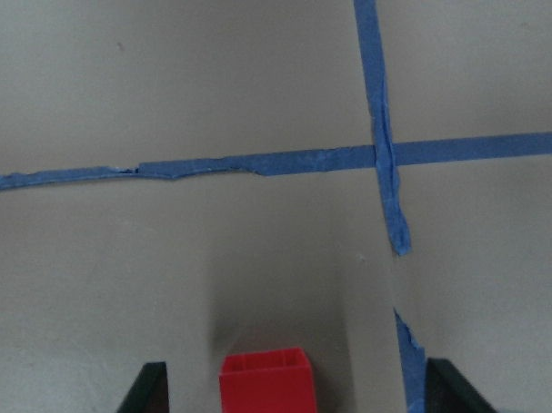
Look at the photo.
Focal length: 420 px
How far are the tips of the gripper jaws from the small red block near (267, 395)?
2.3 cm
